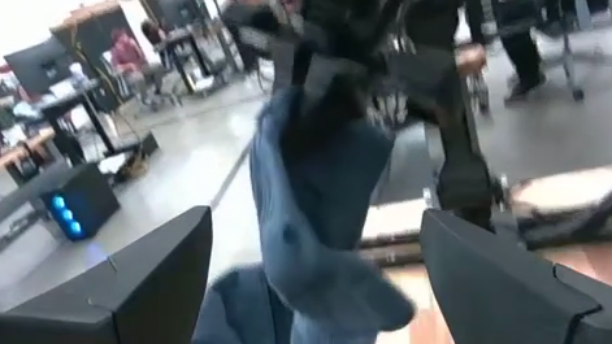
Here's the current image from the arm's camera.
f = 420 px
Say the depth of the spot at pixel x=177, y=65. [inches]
I'd estimate 220.6 inches.
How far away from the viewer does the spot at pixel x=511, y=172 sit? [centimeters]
That's 234.1 centimeters.
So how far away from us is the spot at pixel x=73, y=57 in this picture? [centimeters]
Around 388.9 centimeters.
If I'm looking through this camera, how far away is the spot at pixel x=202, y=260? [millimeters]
I'd say 95 millimeters.
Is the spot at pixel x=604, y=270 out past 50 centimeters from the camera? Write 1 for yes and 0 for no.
1
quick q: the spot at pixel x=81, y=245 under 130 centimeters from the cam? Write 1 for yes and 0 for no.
0
